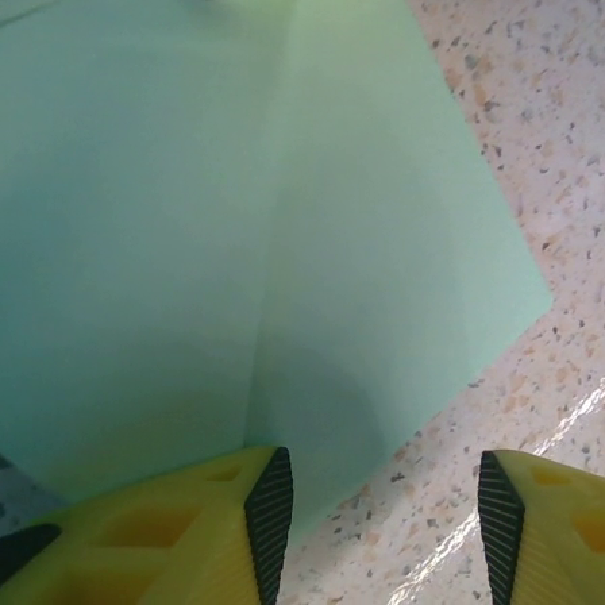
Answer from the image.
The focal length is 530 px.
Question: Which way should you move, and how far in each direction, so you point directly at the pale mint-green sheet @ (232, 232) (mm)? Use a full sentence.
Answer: Pointing the fingers straight at the pale mint-green sheet @ (232, 232) calls for a shift of 26 mm to the left and 40 mm up.

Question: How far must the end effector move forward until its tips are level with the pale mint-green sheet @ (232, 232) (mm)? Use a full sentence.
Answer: In the gripper's forward direction, the gap from the tips to the pale mint-green sheet @ (232, 232) measures 14 mm.

